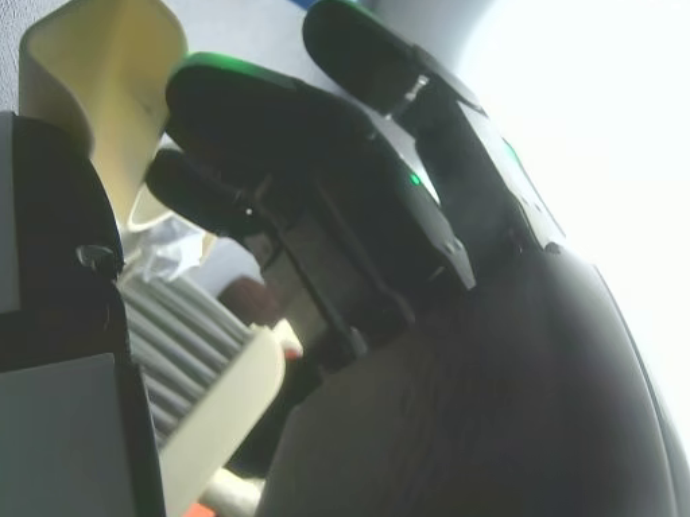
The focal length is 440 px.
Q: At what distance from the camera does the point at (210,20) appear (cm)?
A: Approx. 17.8 cm.
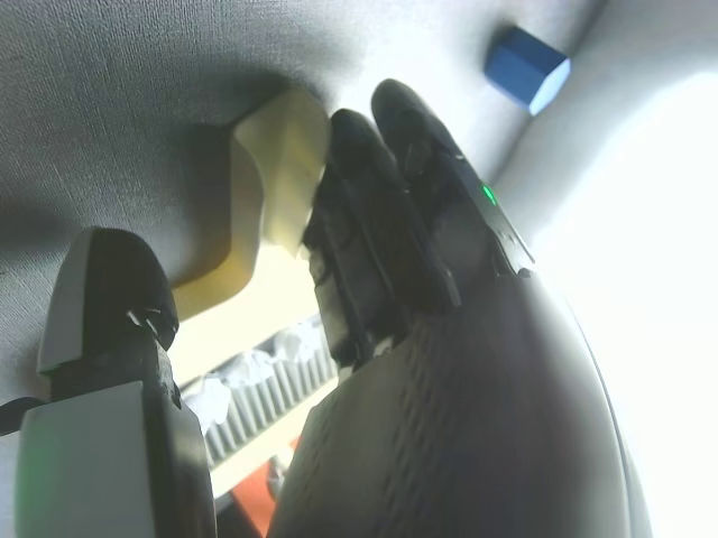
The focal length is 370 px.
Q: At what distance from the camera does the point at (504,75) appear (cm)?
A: Approx. 19.8 cm.
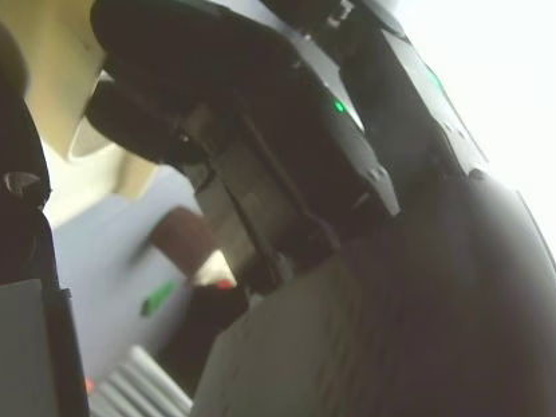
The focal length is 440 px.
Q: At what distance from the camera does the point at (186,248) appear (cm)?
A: Approx. 37.1 cm.
